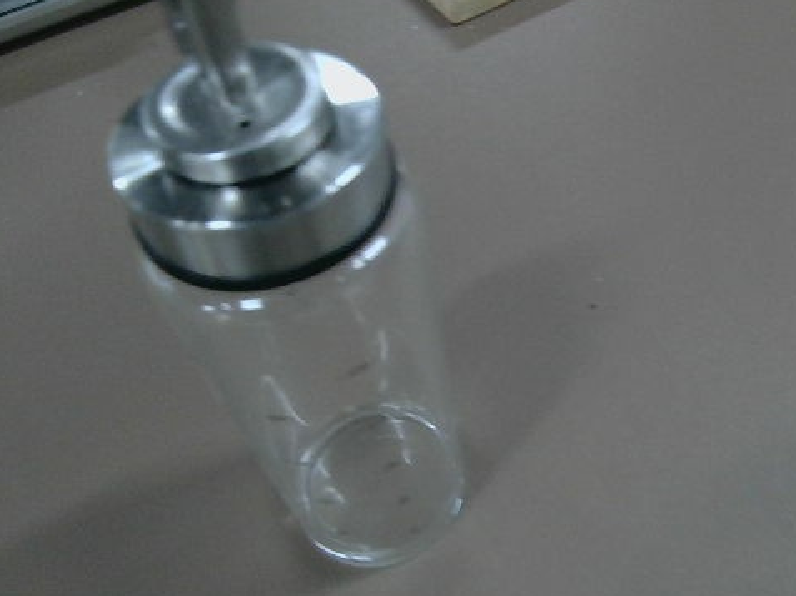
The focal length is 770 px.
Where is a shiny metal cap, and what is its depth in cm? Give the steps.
Location: (252, 167)
Edges: (142, 99), (389, 148)
Apparent size = √((389 − 142)² + (148 − 99)²) = 252 px
Actual size ≈ 4.6 cm
Distance = focal length × actual size / apparent size = 770 × 4.6 / 252 = 14.1 cm
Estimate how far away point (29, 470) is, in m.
0.289
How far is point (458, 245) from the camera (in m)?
0.337
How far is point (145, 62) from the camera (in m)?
0.417
